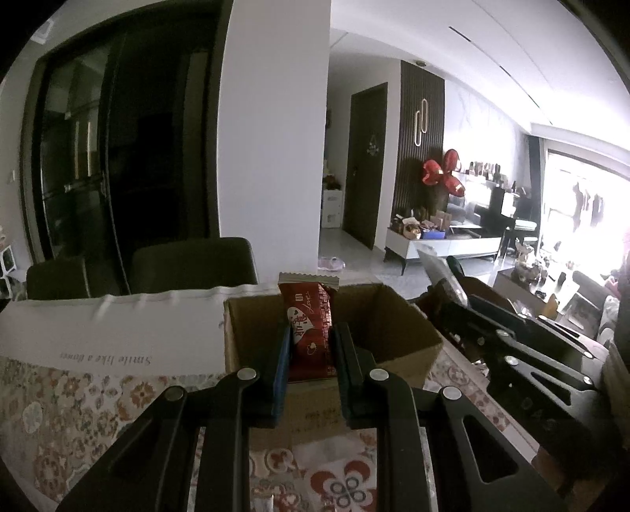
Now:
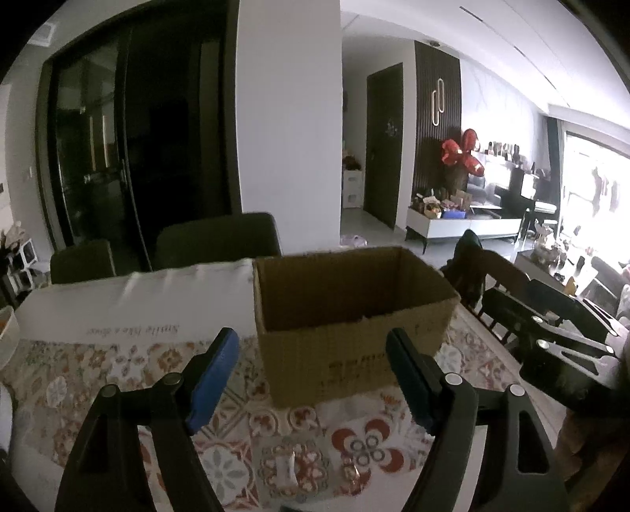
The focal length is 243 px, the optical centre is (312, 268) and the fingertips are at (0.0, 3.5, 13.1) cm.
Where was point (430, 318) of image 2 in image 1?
[413, 365]
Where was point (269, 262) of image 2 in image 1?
[242, 301]
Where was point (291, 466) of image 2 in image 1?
[270, 508]
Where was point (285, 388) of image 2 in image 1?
[261, 430]
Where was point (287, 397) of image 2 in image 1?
[263, 440]
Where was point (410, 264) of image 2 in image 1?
[390, 300]
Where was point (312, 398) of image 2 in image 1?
[288, 440]
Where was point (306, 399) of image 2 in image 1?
[283, 441]
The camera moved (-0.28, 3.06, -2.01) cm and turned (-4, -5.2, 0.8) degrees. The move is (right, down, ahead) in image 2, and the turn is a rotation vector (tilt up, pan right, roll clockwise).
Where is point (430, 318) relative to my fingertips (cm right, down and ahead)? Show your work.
Match in image 1: (413, 365)
Lens distortion: too large to triangulate
Depth by eye ≈ 24.3 cm
Right of the camera ≈ 13.2 cm
Down from the camera ≈ 5.6 cm
From the fingertips = (right, down, depth) − fingertips = (13.2, 5.6, 24.3) − (0.0, 3.5, 13.1) = (13.2, 2.1, 11.2) cm
Between the fingers? no
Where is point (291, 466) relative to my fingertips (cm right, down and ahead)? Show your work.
Match in image 1: (270, 508)
Lens distortion: too large to triangulate
Depth by eye ≈ 20.3 cm
Right of the camera ≈ -2.3 cm
Down from the camera ≈ 22.2 cm
From the fingertips = (right, down, depth) − fingertips = (-2.3, 22.2, 20.3) − (0.0, 3.5, 13.1) = (-2.3, 18.7, 7.2) cm
Between the fingers? no
